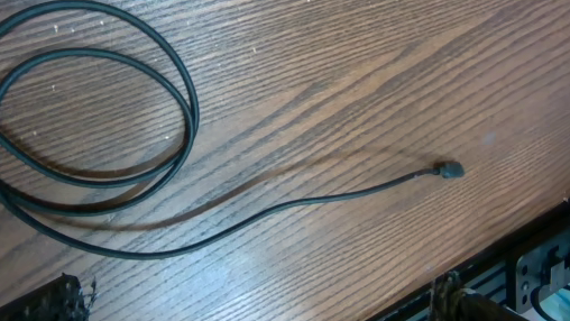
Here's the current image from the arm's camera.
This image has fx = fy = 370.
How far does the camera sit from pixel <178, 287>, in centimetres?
22.7 centimetres
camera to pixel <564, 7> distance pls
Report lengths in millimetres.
298 millimetres
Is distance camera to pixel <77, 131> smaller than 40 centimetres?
yes
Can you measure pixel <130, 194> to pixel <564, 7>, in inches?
13.7 inches
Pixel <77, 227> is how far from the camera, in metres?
0.191 metres
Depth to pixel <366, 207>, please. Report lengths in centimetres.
27.3 centimetres
